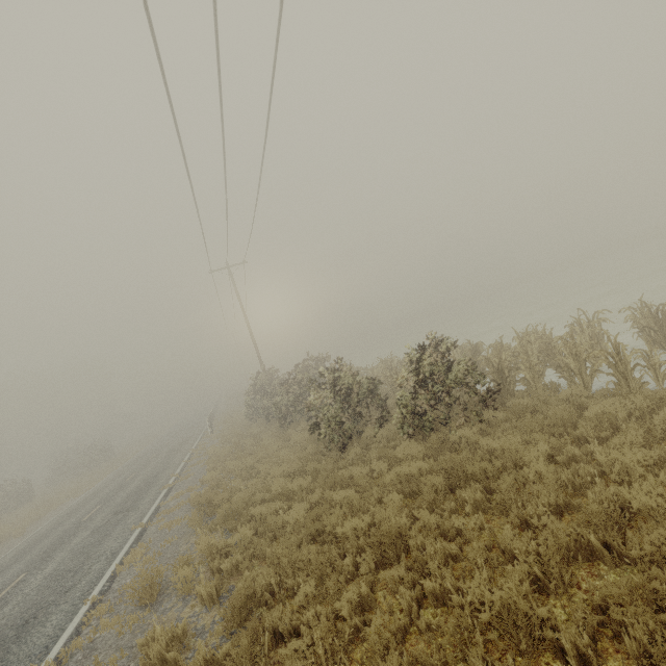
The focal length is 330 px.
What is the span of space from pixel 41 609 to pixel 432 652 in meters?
9.54

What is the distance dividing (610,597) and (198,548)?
7.03 meters

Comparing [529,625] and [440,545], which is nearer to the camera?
[529,625]

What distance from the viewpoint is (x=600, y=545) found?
4.06 meters

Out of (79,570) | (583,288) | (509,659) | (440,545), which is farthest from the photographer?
(583,288)

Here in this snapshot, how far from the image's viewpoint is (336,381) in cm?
1191

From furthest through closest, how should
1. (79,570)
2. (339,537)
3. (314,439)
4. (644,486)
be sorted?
(314,439)
(79,570)
(339,537)
(644,486)

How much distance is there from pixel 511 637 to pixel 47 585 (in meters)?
11.8

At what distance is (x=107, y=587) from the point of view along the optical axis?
809cm

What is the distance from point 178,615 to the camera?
6117 millimetres

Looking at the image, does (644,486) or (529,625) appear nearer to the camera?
(529,625)

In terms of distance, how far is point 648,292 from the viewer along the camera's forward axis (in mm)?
18766

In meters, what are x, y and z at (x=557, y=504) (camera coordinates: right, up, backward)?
(3.51, -2.68, -5.21)

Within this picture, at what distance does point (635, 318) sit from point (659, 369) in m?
3.17

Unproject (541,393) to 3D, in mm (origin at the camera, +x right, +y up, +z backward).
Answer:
(5399, -1575, -8617)

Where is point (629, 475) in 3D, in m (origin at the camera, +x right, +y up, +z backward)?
(4.55, -2.18, -5.11)

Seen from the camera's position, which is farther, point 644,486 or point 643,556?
point 644,486

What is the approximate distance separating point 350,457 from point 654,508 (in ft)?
23.1

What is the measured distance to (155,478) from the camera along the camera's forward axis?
18.0 meters

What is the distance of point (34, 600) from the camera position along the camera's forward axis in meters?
8.52

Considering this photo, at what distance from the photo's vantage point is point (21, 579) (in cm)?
1041
